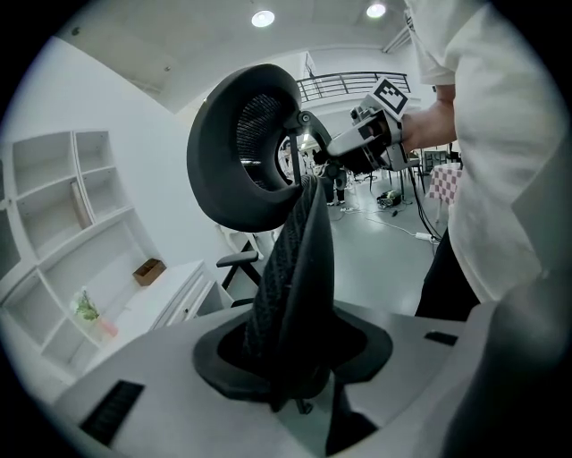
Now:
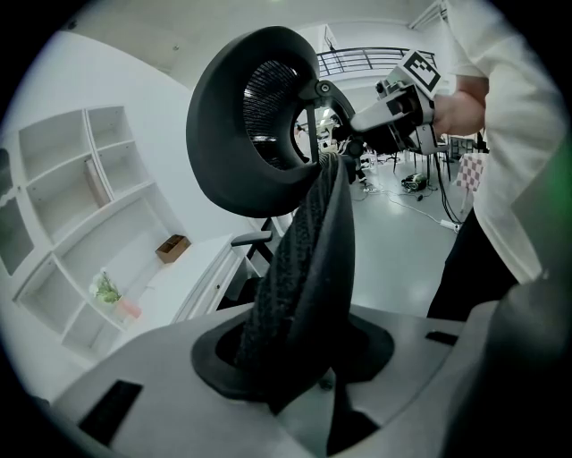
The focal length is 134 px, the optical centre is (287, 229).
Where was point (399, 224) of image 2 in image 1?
[375, 240]
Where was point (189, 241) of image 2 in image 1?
[165, 265]
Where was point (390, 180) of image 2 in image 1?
[366, 198]
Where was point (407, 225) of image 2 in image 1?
[382, 241]
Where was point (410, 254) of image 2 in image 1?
[386, 269]
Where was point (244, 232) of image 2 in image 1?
[226, 254]
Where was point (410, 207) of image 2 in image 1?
[385, 223]
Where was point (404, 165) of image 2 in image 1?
[381, 182]
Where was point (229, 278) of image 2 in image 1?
[198, 302]
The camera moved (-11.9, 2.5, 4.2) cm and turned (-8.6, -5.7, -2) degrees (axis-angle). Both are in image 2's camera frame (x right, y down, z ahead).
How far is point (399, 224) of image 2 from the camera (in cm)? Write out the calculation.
Match in image 1: (375, 240)
Lens distortion: too large to triangulate
Depth by eye ≈ 137.6 cm
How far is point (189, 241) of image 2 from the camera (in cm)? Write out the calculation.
Match in image 1: (165, 265)
Lens distortion: too large to triangulate
Depth by eye ≈ 86.9 cm
